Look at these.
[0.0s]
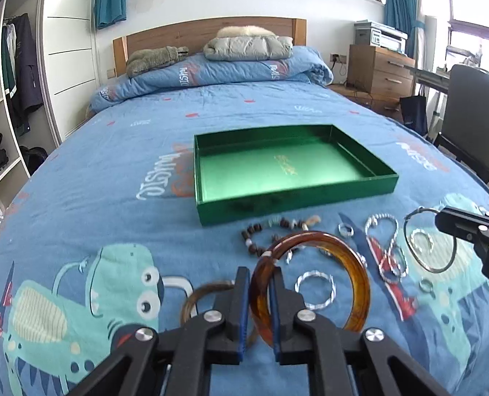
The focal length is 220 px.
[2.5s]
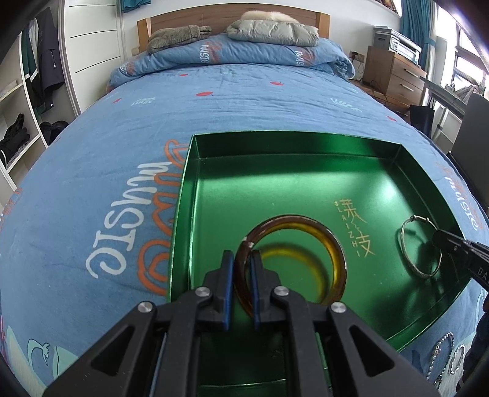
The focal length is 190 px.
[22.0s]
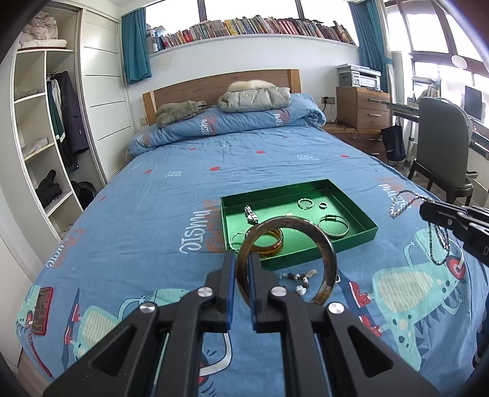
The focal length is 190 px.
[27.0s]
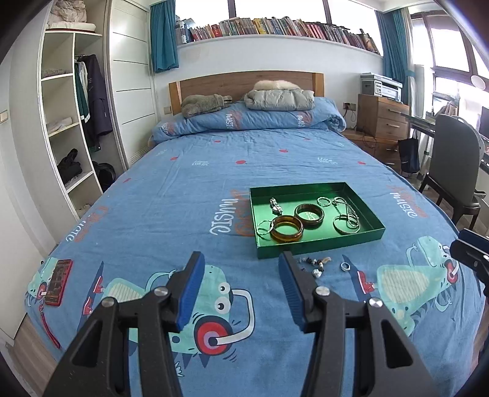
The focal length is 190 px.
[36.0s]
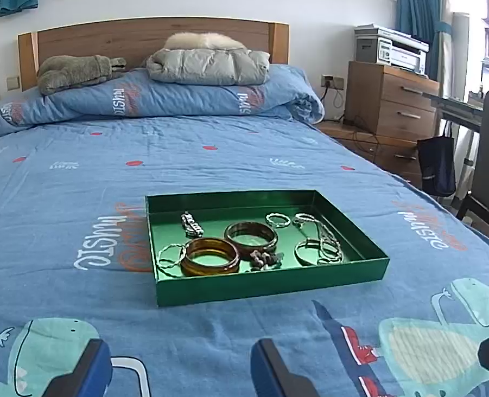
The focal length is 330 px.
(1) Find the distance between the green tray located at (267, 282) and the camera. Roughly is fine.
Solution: 356 mm.
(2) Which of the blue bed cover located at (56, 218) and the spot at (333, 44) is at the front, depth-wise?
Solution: The blue bed cover located at (56, 218).
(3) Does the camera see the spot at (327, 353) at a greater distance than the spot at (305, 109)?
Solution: No.
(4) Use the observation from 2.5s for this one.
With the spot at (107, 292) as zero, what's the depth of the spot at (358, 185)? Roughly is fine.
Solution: 72 mm.
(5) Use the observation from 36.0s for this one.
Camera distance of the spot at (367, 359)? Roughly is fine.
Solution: 293 mm.
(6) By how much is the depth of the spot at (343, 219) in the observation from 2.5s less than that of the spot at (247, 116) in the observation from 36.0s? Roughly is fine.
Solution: 1349 mm.
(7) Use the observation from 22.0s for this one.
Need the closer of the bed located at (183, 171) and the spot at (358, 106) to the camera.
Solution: The bed located at (183, 171).
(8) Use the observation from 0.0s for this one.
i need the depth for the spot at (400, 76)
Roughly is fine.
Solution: 1346 mm.
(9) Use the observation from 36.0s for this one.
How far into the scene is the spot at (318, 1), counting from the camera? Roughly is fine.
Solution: 1853 mm.
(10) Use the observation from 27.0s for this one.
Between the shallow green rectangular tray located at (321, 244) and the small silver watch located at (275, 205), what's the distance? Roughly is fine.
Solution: 166 mm.
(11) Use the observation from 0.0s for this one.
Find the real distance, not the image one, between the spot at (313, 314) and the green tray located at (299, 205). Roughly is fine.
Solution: 210 mm.
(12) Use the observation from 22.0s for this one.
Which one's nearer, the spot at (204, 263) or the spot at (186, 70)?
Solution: The spot at (204, 263).
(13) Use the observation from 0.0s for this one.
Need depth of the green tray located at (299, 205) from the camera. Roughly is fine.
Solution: 277 mm.
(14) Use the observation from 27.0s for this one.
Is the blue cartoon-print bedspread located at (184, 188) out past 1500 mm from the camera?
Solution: No.
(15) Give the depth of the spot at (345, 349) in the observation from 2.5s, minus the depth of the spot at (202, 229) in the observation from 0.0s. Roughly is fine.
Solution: -224 mm.
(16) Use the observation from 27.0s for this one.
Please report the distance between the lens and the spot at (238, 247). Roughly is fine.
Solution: 380 mm.
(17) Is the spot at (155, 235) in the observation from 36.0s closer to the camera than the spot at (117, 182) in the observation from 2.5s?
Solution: No.
